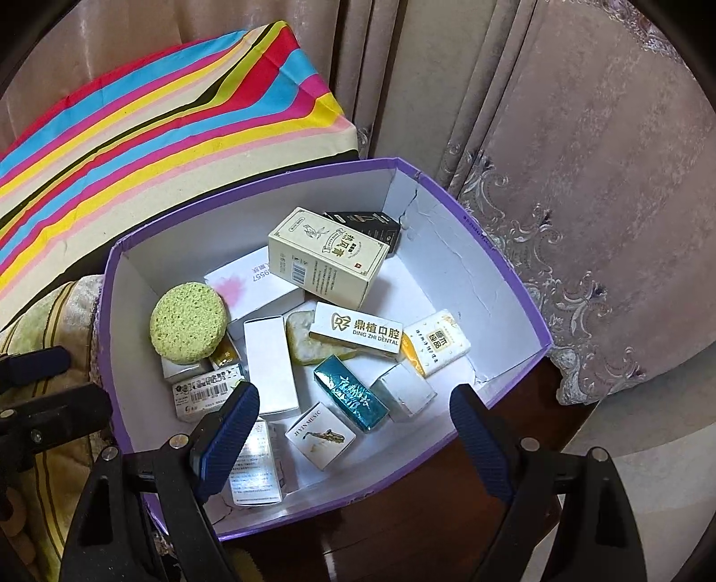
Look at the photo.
Pick the nearer of point 562,442 and the cream carton at 327,255. Answer: The nearer one is the cream carton at 327,255.
how far away is the small JI YIN MUSIC box at 320,441 from the camera in this shot Answer: 19.1 centimetres, roughly.
Estimate how far from the lens the purple box at 506,269 is. Answer: It's 20.9 centimetres away.
Which one is closer up, the teal foil pack at 351,394 or the black box at 372,224? Answer: The teal foil pack, I think.
What's the depth to the yellowish sponge at 302,343? Answer: The yellowish sponge at 302,343 sits about 24.2 centimetres away.
Which is further off, point 506,133 or point 200,131? Answer: Point 506,133 is further away.
Which object lies further away from the lens, point 310,439 or point 311,201? Answer: The more distant is point 311,201.
Estimate depth: point 178,194. Answer: 21.6 centimetres from the camera.
